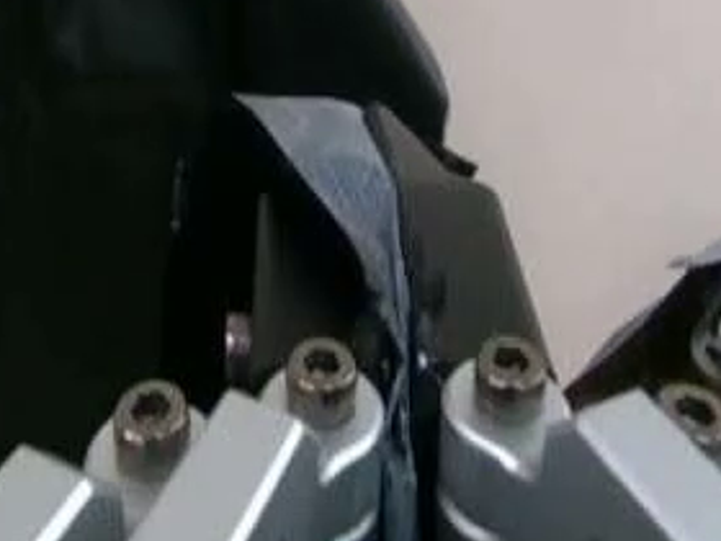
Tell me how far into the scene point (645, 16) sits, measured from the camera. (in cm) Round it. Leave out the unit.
60
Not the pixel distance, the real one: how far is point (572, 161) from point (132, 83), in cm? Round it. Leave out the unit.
34
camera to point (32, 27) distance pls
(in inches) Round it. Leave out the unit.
13
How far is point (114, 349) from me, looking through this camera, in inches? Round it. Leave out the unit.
16
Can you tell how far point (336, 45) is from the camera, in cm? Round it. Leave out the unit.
40
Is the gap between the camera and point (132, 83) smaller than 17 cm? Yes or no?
no
